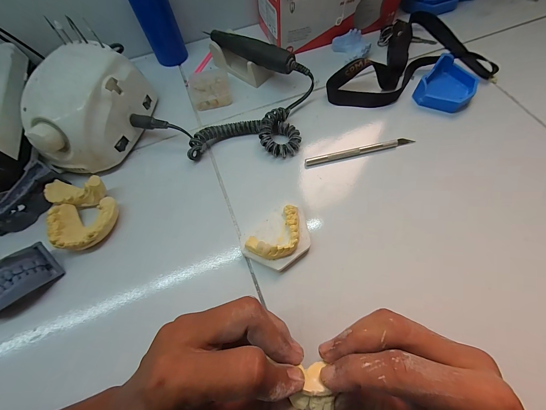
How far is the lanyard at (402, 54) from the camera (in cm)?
35.2
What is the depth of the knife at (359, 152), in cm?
29.3
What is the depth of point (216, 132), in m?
0.295
